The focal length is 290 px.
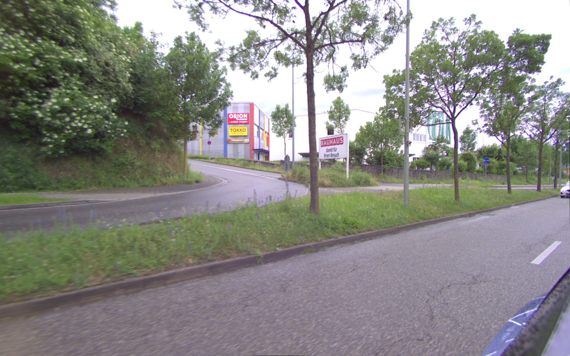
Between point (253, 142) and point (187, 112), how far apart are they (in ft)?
115

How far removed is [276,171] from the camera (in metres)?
31.4

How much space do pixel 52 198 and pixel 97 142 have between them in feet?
15.1

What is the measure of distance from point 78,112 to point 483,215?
17168 millimetres

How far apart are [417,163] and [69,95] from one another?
112ft

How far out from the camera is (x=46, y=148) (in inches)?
460

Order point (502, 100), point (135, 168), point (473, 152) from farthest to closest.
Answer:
point (473, 152) → point (502, 100) → point (135, 168)

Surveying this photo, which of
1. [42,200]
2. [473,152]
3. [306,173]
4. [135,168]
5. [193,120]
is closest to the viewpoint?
[42,200]

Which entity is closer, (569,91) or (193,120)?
(193,120)

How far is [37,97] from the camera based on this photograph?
11.6 metres

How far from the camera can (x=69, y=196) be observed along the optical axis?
984 centimetres

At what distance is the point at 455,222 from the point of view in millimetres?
10103

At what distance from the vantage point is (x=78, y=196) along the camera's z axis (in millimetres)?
9710

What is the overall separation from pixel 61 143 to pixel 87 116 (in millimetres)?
1359

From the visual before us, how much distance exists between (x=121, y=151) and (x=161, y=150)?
2255 millimetres

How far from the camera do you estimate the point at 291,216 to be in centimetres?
742

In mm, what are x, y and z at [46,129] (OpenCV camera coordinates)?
(-9395, -1738, 11783)

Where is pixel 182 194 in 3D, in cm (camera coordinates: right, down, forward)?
(-386, 74, 1154)

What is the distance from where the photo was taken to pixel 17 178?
10.5m

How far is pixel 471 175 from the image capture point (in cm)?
3997

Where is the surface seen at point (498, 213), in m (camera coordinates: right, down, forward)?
(9.46, 1.65, 12.86)

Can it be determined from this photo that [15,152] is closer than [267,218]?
No

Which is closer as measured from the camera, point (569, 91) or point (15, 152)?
point (15, 152)
